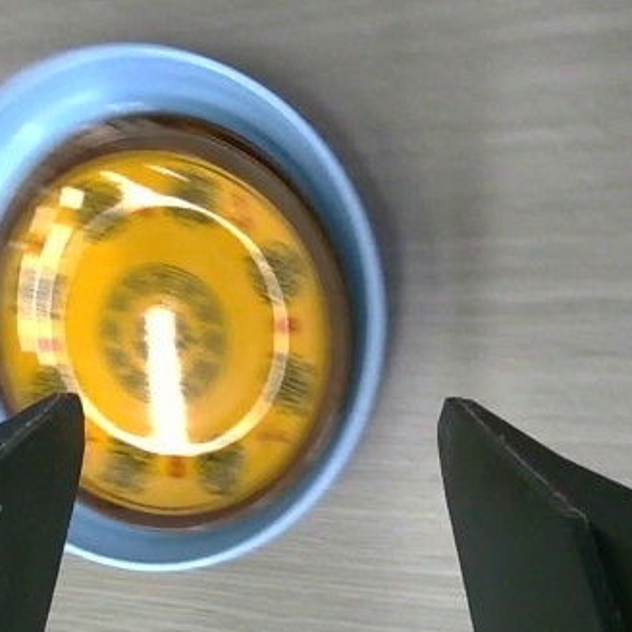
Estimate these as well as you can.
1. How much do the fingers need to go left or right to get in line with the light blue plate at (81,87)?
0.070 metres left.
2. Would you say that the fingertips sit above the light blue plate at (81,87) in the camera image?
No.
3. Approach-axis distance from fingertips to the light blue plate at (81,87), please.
~0.168 metres.
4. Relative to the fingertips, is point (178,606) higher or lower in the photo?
Lower.
